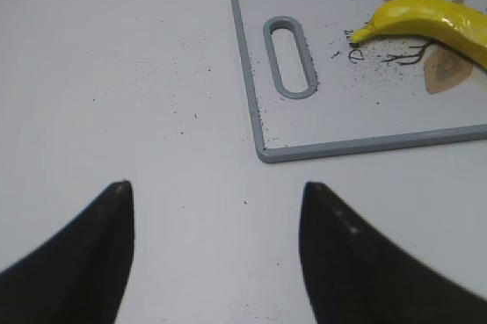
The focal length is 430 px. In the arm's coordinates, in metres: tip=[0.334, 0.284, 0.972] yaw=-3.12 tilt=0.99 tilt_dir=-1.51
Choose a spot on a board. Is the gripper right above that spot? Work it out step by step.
Board: pixel (337, 114)
Where the gripper would land: below the image
Error right in the image: about 0.100 m
Error up in the image: about 0.174 m
Image right, in the arm's axes = (cos(yaw), sin(yaw)) = (cos(-3.12), sin(-3.12)) = (-1.000, -0.022)
Image up, in the arm's axes = (-sin(yaw), cos(yaw)) = (0.022, -1.000)
Move = error right * image right + error up * image up = 0.100 * (-1.000, -0.022) + 0.174 * (0.022, -1.000) = (-0.096, -0.176) m
Target = tip + move = (0.334, 0.284) + (-0.096, -0.176) = (0.238, 0.108) m
Distance to move = sqrt((-0.096)^2 + (-0.176)^2) = 0.200 m
Lined up (within 0.02 m)? 0.200 >= 0.02, so no
